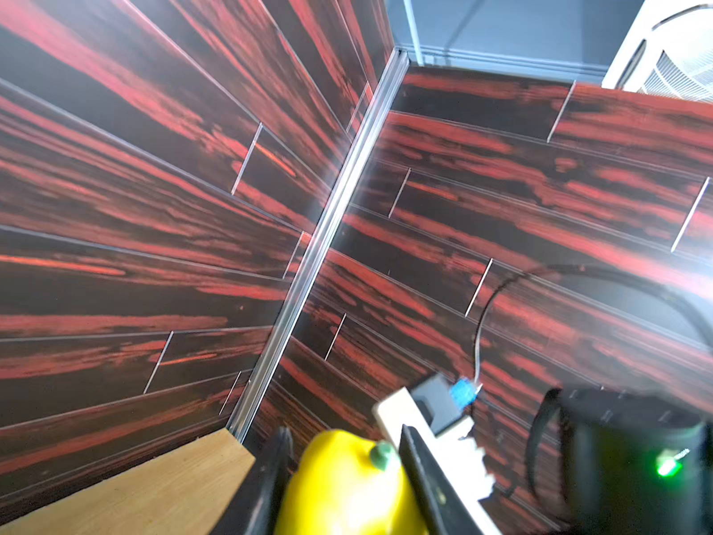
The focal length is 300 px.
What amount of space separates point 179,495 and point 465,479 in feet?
1.83

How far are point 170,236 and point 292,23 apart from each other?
332 millimetres

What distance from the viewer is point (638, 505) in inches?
5.68

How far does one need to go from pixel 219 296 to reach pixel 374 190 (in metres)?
0.40

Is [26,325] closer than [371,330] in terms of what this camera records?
Yes

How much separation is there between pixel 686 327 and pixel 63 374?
85.3 cm

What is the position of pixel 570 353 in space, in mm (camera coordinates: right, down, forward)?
(349, 134, 515)

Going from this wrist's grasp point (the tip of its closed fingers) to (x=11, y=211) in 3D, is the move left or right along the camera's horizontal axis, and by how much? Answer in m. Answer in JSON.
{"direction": "left", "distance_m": 0.304}

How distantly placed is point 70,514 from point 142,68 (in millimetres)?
555

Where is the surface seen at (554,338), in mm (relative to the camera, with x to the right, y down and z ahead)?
(331, 112, 525)

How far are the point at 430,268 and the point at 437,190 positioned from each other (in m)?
0.15

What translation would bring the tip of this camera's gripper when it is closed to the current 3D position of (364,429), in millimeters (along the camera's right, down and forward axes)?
(20, 260, 518)

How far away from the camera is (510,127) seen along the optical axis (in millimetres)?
607

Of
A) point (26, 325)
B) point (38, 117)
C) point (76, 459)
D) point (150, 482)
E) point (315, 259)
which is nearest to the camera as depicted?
point (38, 117)

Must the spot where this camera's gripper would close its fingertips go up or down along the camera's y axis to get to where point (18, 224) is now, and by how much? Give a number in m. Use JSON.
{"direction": "up", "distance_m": 0.088}

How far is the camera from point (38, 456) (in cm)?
35.2

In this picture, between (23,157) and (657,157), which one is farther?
(657,157)

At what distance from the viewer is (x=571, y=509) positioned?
172mm

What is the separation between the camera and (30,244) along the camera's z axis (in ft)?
0.88

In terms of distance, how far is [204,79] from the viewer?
35.2cm

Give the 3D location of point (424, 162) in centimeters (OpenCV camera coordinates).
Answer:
(14.6, -21.0, 66.0)

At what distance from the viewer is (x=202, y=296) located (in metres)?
0.48

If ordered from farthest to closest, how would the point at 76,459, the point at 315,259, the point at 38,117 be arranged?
the point at 315,259, the point at 76,459, the point at 38,117

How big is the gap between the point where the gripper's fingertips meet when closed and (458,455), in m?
0.11

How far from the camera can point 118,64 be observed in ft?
0.91

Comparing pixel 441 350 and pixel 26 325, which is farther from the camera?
pixel 441 350

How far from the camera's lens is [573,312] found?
1.713 feet
